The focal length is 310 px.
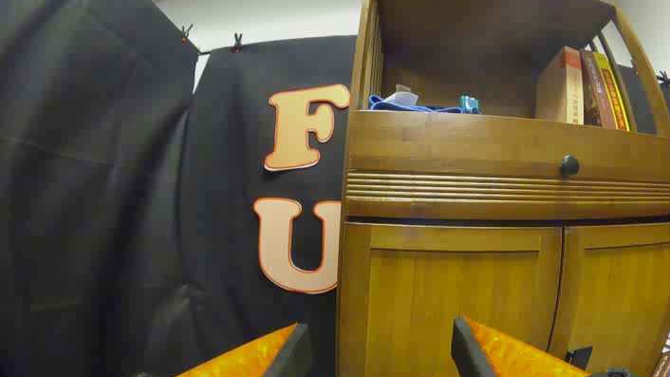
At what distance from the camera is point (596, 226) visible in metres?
0.276

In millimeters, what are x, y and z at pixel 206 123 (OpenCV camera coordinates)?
(-458, -252, 981)

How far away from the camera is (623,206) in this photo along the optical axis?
0.887 feet

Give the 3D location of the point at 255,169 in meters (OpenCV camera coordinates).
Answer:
(-0.260, -0.069, 0.965)

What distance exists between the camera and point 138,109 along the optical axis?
747mm

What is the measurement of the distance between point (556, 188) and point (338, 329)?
1.107ft

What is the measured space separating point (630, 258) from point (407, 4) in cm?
73.9

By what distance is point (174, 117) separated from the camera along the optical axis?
0.908m

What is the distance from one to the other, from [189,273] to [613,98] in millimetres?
1259

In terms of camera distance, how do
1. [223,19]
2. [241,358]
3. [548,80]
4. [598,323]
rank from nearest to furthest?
[241,358] → [598,323] → [548,80] → [223,19]

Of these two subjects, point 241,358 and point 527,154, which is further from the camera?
point 527,154

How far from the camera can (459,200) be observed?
329 millimetres

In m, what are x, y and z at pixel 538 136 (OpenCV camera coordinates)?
(0.259, -0.078, 0.322)

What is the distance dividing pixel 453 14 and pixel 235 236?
3.162ft

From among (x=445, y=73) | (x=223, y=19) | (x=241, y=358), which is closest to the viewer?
(x=241, y=358)

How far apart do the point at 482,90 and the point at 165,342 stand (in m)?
1.254

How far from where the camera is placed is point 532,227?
30.6cm

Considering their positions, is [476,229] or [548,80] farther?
[548,80]

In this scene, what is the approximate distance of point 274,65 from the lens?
41.73 inches

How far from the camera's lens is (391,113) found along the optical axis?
1.230 ft

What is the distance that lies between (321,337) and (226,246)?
44.8 cm

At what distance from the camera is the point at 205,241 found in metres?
0.901
